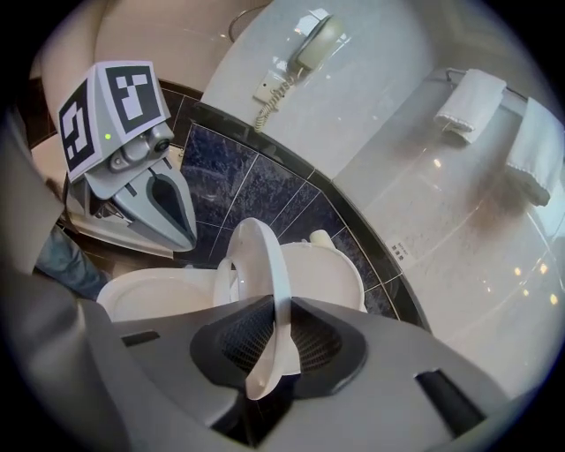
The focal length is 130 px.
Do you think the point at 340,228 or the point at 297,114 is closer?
the point at 297,114

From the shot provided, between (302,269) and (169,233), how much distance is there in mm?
291

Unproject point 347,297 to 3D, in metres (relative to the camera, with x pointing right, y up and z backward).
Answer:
(0.128, -0.136, -0.236)

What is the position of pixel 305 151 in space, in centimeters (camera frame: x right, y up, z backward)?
(8.3, 29.2, -44.7)

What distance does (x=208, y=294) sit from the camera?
43.5 cm

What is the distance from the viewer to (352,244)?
43.7cm

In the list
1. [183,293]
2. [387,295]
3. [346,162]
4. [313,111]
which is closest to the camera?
[387,295]

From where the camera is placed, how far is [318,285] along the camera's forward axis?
0.292 m

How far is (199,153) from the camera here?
0.359 meters

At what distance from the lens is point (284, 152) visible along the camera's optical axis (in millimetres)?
431

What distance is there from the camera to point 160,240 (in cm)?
10.8

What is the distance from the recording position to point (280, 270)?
0.121 m

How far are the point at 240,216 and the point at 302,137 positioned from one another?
431 millimetres

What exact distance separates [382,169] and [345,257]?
14.49 inches

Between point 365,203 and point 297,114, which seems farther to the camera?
point 365,203

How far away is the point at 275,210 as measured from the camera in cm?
64.3

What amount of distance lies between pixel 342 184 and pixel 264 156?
1.099ft

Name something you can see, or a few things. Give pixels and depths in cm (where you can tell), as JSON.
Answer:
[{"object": "lid", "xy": [322, 264], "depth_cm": 30.1}, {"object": "white toilet seat", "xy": [262, 264]}]
